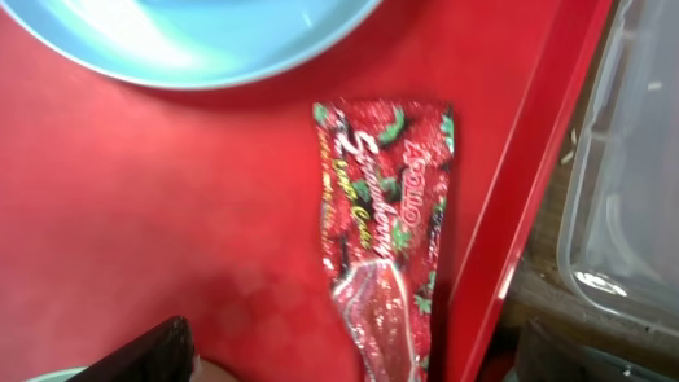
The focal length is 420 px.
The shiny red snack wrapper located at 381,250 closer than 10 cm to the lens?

Nope

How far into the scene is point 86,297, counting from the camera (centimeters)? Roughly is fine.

18 cm

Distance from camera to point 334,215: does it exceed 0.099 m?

Yep

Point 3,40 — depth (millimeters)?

180 mm

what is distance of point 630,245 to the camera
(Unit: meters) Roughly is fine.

0.17 m

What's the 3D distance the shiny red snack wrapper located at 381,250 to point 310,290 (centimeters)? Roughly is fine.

3 cm

